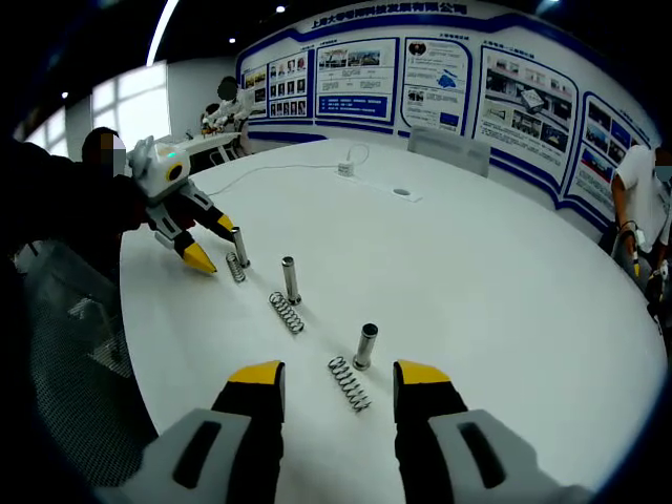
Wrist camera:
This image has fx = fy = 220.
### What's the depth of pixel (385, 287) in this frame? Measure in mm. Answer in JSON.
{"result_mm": 260}

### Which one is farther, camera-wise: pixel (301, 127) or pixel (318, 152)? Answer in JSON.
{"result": "pixel (301, 127)"}

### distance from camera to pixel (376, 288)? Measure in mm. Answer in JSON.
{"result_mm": 258}

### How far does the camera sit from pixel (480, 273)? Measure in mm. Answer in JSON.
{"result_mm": 283}

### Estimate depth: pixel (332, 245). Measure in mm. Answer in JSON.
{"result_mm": 322}

